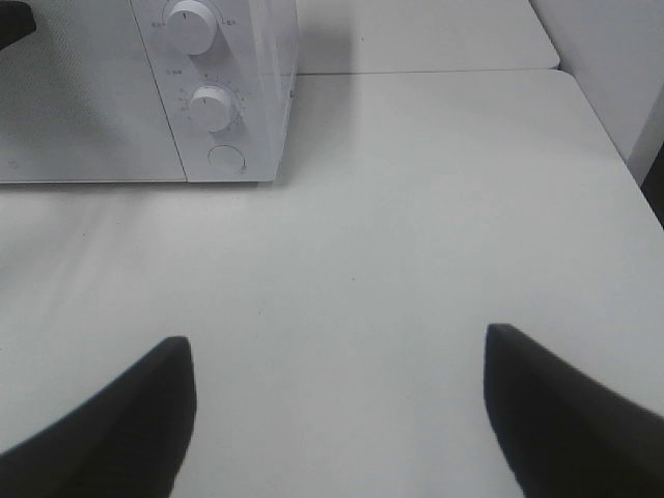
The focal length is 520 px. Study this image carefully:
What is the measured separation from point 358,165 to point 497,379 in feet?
1.515

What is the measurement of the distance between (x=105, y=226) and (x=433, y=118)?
0.381 m

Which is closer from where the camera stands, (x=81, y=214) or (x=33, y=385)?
(x=33, y=385)

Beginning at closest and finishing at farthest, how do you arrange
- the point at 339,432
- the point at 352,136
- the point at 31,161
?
the point at 339,432 → the point at 31,161 → the point at 352,136

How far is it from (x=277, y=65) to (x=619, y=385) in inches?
16.10

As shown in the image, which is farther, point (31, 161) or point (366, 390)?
point (31, 161)

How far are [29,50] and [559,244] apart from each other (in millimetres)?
484

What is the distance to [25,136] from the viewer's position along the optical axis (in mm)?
494

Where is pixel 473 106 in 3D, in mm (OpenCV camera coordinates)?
(172, -151, 633)

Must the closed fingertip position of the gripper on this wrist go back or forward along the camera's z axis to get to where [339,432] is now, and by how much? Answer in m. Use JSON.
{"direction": "forward", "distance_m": 0.240}

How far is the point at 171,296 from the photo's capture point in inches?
17.68

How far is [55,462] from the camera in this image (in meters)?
0.070

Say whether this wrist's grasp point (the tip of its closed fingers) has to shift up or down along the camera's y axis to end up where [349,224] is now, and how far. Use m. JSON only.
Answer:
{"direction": "up", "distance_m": 0.037}

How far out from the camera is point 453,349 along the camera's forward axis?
40.2cm

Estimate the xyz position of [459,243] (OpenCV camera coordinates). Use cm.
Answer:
(11.7, 1.2, 47.9)

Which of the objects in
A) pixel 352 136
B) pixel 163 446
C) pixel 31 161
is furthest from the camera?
pixel 352 136

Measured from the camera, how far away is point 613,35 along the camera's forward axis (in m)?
0.551

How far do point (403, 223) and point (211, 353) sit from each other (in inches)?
8.40

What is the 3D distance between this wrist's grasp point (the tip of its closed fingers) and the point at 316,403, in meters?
0.272

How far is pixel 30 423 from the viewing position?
1.226ft

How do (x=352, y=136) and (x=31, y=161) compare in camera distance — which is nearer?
(x=31, y=161)

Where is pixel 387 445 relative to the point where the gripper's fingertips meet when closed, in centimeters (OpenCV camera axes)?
(3.7, 11.4, 23.2)

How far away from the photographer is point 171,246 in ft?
1.608

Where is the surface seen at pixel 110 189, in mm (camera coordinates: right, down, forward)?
(-233, -43, 550)

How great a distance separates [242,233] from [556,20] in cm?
52.5

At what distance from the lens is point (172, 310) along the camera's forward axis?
438 millimetres

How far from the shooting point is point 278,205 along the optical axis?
524mm
